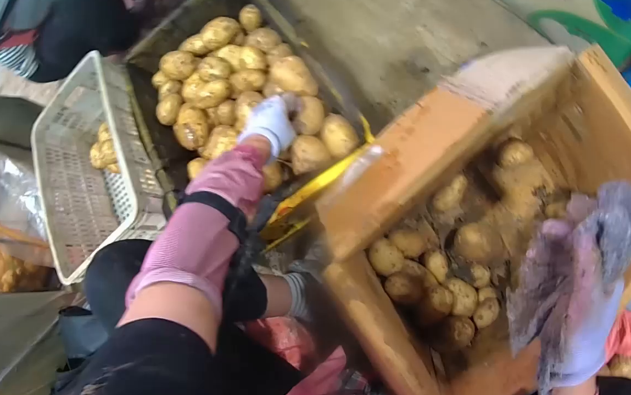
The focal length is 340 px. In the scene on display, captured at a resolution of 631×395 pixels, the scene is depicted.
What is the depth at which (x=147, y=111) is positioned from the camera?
2.354ft

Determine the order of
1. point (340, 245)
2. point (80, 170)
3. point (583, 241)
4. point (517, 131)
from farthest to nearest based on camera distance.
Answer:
point (80, 170), point (517, 131), point (340, 245), point (583, 241)

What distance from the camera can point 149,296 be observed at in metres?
0.239

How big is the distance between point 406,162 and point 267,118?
0.770 ft

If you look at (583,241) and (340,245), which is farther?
(340,245)

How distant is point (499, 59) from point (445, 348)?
1.672ft

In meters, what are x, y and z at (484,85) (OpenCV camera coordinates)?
(0.226, -0.152, 0.396)

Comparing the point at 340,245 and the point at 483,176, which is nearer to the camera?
the point at 340,245

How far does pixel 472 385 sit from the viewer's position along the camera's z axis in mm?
397

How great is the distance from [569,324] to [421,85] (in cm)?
66.7

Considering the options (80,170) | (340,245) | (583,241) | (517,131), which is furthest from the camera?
(80,170)

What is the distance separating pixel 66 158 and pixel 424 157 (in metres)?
1.043

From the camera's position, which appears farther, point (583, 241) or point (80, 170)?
point (80, 170)

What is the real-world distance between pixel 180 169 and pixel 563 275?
2.429 feet

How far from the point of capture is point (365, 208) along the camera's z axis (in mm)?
403

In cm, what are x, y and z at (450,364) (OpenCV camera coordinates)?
(23.9, 29.8, 51.3)

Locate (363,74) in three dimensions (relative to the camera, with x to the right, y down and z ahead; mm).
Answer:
(115, -296, 776)

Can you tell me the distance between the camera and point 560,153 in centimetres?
54.3

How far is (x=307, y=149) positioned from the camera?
0.605 m

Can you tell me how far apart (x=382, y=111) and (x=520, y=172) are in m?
0.350

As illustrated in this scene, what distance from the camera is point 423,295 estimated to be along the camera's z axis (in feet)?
1.899

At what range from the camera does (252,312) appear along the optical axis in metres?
0.537

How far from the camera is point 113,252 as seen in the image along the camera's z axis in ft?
1.206
